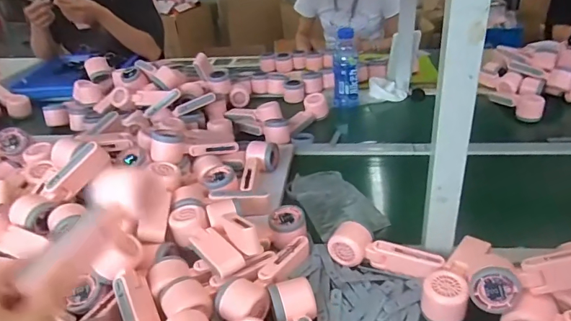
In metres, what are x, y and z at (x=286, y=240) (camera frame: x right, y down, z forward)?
(0.003, 0.126, 0.645)

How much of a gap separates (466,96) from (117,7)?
4.804 ft

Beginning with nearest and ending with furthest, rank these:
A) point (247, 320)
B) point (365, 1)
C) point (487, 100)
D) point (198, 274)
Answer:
point (247, 320), point (198, 274), point (487, 100), point (365, 1)

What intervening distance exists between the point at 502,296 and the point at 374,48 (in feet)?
4.61

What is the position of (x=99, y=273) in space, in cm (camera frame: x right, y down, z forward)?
(-24.9, 15.3, 57.0)

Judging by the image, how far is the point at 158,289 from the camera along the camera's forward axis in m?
0.57

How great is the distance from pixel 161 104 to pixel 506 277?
0.83 meters

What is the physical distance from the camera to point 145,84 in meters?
1.15

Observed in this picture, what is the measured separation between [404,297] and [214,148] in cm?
46.4

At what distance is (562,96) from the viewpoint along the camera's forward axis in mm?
1073

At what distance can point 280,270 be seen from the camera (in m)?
0.59

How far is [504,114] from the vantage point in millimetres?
1073

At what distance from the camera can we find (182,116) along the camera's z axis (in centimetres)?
102.2

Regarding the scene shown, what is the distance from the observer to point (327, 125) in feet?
3.58

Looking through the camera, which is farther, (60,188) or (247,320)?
(60,188)

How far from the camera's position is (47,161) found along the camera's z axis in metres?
0.76

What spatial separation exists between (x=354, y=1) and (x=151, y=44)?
2.561 ft

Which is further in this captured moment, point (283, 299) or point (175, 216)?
point (175, 216)

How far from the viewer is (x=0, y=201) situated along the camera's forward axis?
68.4cm

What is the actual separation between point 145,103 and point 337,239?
0.69 metres

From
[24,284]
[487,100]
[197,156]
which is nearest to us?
[24,284]

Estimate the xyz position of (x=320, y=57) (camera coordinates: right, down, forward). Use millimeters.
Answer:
(119, -338, 1399)

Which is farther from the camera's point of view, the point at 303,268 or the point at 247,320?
the point at 303,268
